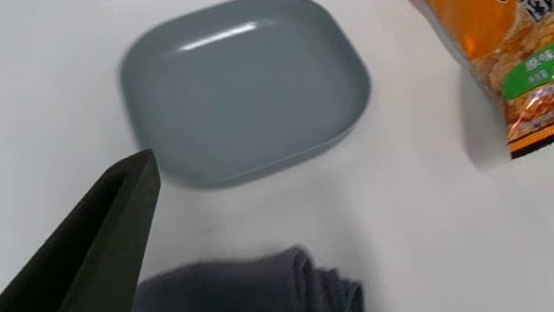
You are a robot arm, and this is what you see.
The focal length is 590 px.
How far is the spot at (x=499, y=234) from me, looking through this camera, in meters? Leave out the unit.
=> 0.281
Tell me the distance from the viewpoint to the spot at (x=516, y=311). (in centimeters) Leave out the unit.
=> 25.5
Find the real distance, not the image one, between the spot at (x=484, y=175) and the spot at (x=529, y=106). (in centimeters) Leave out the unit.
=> 4.9
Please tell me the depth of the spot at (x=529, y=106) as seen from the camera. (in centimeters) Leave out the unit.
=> 27.1
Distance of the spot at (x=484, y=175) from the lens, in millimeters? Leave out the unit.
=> 304
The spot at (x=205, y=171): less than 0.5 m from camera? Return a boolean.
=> true
